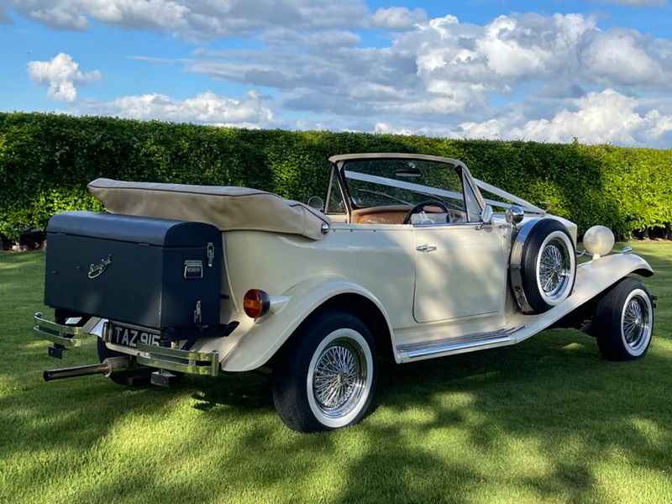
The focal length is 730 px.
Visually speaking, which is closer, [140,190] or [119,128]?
[140,190]

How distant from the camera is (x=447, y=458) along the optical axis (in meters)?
3.79

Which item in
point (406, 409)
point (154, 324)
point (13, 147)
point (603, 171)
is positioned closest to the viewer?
point (154, 324)

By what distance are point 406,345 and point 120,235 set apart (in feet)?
6.61

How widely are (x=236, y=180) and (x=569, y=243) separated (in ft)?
28.7

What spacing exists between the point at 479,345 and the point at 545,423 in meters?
0.86

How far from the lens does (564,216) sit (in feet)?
56.7

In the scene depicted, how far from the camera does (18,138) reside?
11859 mm

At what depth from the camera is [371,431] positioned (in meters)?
4.19

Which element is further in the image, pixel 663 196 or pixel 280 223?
pixel 663 196

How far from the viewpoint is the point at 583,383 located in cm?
531

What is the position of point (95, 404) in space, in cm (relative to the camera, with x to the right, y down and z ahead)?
(-152, 96, 459)

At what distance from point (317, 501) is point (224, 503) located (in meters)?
0.42

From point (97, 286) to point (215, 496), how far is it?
4.76 ft

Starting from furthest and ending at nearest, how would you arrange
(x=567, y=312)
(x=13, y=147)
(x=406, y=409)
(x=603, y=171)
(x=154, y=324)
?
(x=603, y=171)
(x=13, y=147)
(x=567, y=312)
(x=406, y=409)
(x=154, y=324)

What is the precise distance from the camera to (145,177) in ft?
41.8

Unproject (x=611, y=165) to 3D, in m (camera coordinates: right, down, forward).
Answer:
(6.89, -2.15, 18.19)

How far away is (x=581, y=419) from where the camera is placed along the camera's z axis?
4461 mm

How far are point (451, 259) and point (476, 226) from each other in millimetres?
442

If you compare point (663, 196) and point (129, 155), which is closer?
point (129, 155)

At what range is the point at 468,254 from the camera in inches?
206

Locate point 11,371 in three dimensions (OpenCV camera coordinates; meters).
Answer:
(-2.38, 0.88, 5.34)

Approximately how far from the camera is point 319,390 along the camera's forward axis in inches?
165
